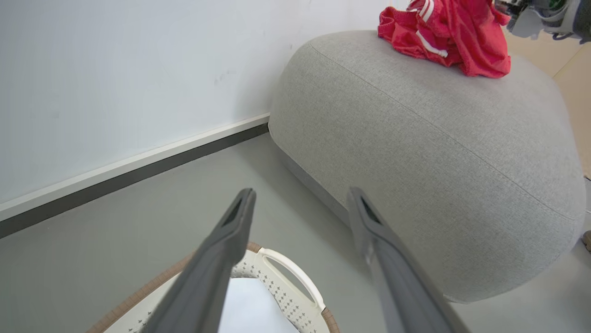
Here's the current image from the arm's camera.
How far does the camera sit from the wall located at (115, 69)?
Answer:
0.344 m.
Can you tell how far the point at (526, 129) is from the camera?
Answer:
0.326 m.
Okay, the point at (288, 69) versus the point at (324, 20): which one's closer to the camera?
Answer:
The point at (288, 69).
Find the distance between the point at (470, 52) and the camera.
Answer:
0.365 m.
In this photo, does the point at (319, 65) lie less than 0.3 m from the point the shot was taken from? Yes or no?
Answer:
No.
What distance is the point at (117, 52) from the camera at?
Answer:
0.330 m.
